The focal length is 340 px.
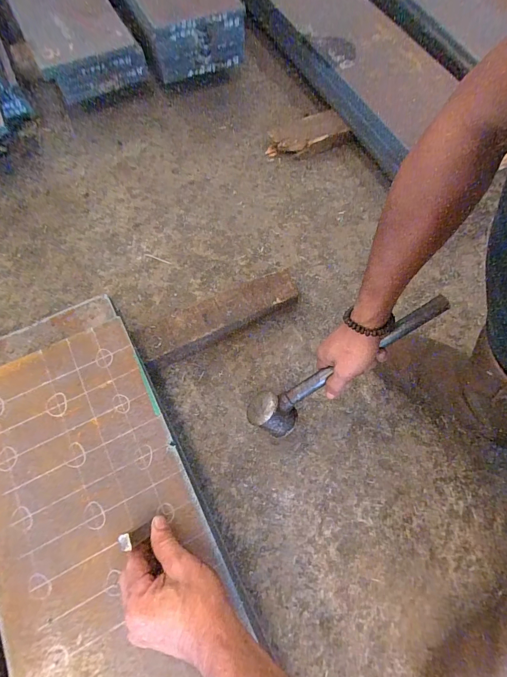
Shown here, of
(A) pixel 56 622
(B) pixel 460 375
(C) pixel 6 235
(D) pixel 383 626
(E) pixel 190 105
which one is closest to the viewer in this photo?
(A) pixel 56 622

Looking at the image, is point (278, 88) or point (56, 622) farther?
point (278, 88)

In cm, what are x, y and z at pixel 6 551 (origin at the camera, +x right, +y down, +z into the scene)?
(-26.4, 22.7, 36.6)

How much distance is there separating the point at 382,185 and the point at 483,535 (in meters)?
0.66

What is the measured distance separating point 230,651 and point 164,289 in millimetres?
525

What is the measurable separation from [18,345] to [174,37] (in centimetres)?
71.3

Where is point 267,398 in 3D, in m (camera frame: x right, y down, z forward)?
(0.020, 0.088, 0.503)

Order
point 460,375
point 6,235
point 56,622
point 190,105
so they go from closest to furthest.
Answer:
point 56,622 → point 460,375 → point 6,235 → point 190,105

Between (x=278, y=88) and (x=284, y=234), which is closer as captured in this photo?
(x=284, y=234)

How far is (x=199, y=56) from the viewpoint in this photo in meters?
0.78

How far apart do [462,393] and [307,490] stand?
29.5cm

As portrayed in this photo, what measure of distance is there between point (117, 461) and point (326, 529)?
31.0 centimetres

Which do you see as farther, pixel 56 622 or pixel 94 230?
pixel 94 230

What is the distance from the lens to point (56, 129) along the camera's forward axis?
79.3cm

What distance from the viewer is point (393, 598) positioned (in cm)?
46.2

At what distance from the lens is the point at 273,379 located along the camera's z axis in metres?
0.58

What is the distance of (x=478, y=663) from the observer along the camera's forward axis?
1.307 ft

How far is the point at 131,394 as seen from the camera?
0.43 metres

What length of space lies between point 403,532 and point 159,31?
3.390 feet

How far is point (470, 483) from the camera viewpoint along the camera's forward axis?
520 mm

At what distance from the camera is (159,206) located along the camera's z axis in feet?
2.36

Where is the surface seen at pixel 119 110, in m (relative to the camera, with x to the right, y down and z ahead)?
(-0.314, -0.535, 0.805)

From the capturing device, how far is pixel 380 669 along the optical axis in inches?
17.16
